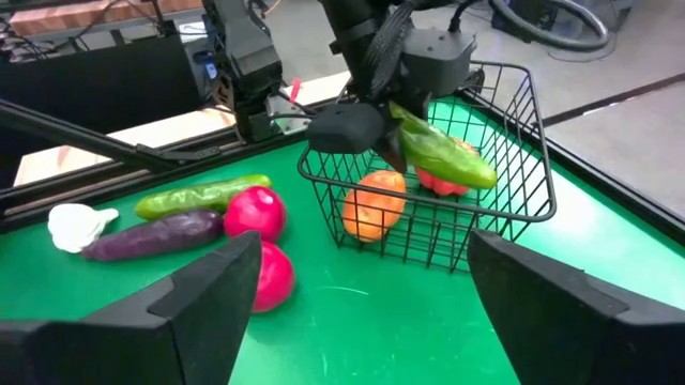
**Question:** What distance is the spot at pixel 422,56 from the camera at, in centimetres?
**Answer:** About 27.4 cm.

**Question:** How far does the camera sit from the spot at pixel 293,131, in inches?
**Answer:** That's 21.9 in.

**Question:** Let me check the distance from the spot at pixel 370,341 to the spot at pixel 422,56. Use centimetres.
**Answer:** About 25.6 cm.

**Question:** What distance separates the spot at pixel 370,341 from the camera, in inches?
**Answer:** It's roughly 12.8 in from the lens.

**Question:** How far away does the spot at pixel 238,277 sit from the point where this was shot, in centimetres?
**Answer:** It's 8.6 cm away.

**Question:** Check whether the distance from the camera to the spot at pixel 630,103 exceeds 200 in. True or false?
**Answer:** False.

